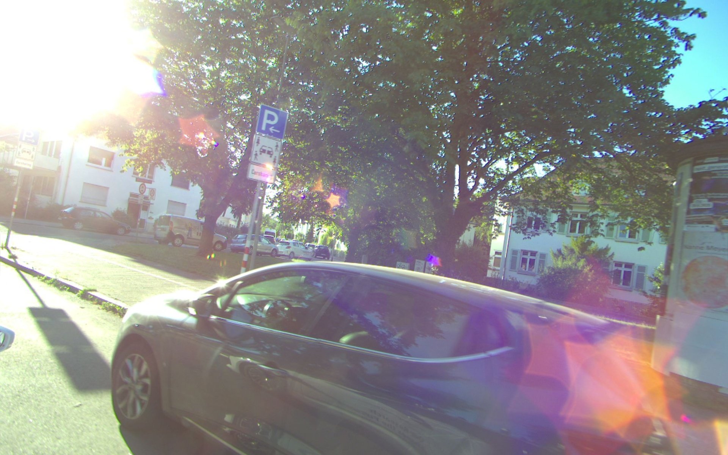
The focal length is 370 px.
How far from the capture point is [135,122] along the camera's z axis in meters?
12.9

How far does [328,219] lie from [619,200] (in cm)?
1574

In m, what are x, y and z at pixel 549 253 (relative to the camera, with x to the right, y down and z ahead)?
(14.61, 1.21, 29.70)

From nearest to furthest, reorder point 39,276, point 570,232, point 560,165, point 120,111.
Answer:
1. point 560,165
2. point 39,276
3. point 120,111
4. point 570,232

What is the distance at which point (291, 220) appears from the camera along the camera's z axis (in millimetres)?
22892

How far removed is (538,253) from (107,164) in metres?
37.1

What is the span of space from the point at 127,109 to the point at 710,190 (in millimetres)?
16553

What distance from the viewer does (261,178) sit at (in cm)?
556

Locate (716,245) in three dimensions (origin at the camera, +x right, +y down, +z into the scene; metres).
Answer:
(5.49, 0.12, 5.87)

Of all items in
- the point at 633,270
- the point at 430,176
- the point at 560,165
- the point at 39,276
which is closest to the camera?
the point at 560,165

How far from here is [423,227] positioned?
23.1 meters

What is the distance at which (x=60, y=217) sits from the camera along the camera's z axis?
23.9 metres

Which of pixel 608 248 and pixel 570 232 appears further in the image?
pixel 570 232

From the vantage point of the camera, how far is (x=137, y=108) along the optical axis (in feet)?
37.7

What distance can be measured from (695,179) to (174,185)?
120 ft

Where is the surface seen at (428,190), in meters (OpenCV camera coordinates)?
(1.78, -1.30, 10.67)

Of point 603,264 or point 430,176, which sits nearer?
point 430,176

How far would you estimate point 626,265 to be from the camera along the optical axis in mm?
30657

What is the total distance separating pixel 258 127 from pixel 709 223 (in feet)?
23.6

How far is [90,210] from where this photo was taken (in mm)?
24672

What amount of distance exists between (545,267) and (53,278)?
30286 millimetres

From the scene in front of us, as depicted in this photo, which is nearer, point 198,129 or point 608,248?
point 198,129

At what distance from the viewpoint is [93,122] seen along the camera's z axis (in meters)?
11.8
